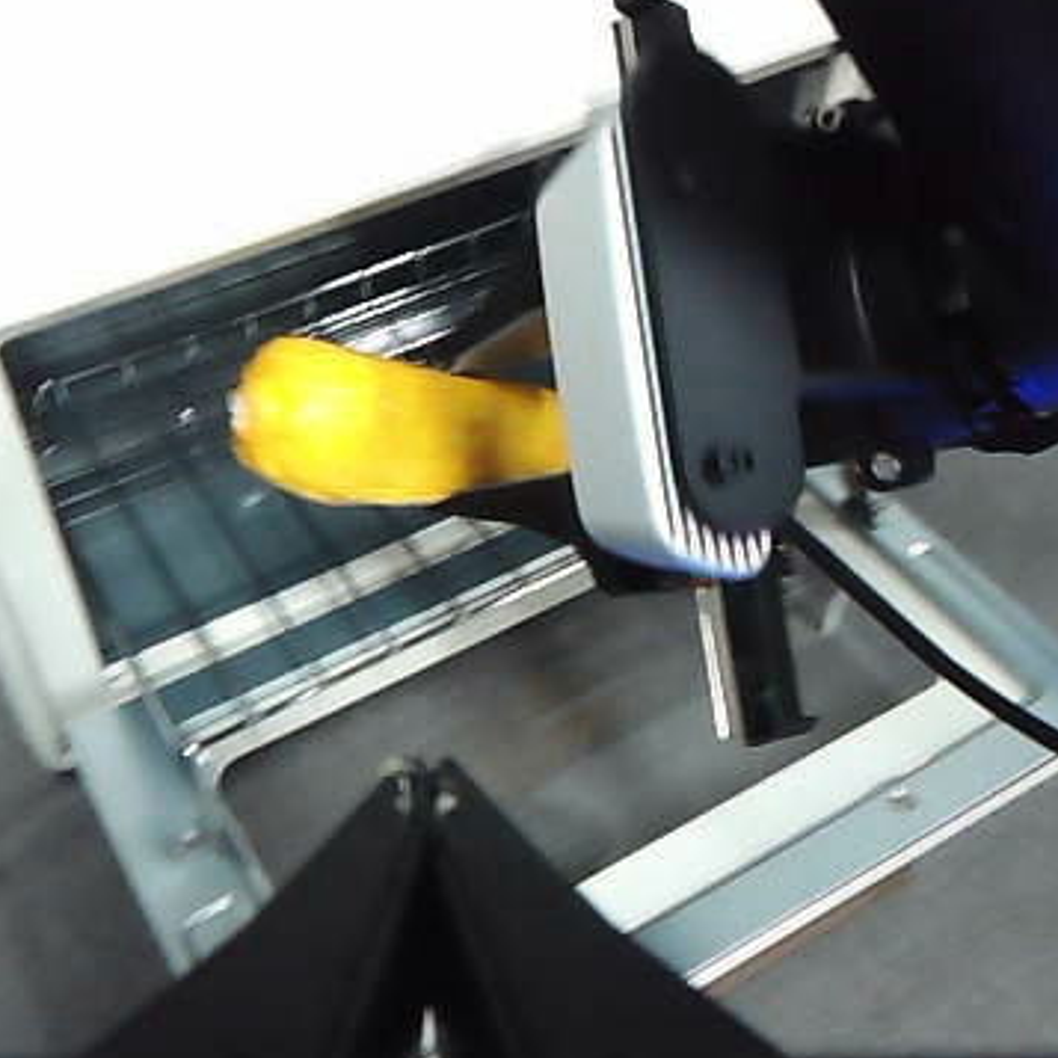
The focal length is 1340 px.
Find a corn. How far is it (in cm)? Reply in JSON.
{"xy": [389, 428], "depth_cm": 27.6}
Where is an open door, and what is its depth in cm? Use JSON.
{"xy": [908, 769], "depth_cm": 40.2}
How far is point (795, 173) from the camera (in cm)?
23.9
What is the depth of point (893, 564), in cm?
46.0
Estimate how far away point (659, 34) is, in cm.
22.1
